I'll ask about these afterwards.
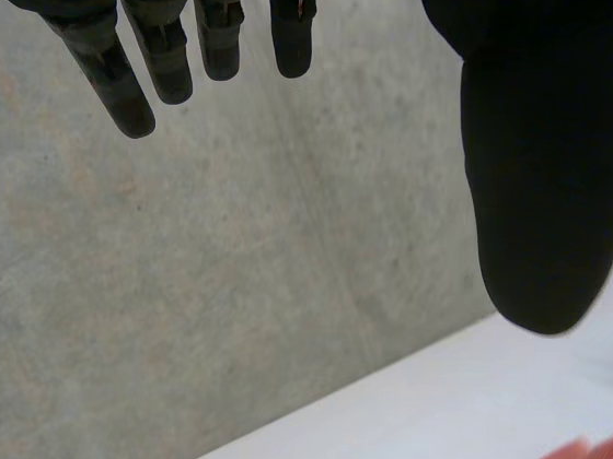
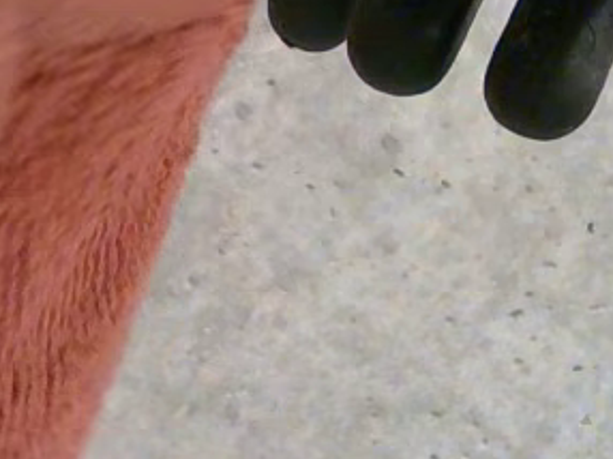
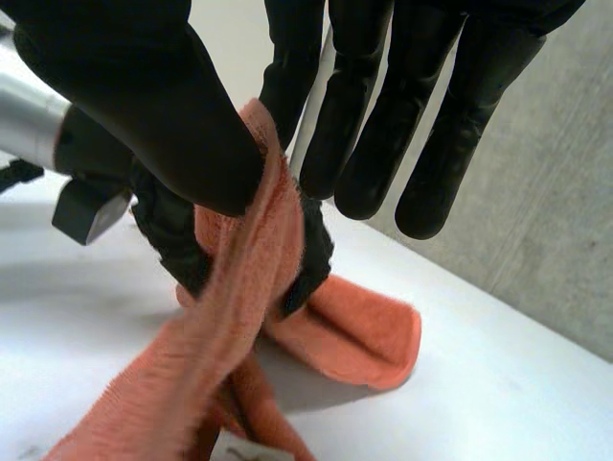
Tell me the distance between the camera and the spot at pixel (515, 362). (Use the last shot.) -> In camera coordinates, the spot at pixel (515, 362) has a depth of 0.484 meters.
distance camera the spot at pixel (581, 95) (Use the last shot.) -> The z-distance from the camera to the spot at pixel (581, 95) is 0.576 meters.
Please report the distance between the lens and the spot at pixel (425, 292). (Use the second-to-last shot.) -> By my estimate, the spot at pixel (425, 292) is 0.578 meters from the camera.
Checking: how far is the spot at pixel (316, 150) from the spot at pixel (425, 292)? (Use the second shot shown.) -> The estimated distance from the spot at pixel (425, 292) to the spot at pixel (316, 150) is 0.120 meters.
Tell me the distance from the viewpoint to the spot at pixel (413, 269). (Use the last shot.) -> The spot at pixel (413, 269) appears at a camera distance of 0.689 meters.
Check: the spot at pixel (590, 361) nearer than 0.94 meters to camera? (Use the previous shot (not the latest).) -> yes
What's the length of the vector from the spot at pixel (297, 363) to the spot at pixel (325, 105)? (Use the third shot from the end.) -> Going straight from the spot at pixel (297, 363) to the spot at pixel (325, 105) covers 0.412 meters.
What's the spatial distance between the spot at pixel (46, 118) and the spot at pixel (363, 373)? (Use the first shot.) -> A straight line from the spot at pixel (46, 118) to the spot at pixel (363, 373) would be 0.603 meters long.
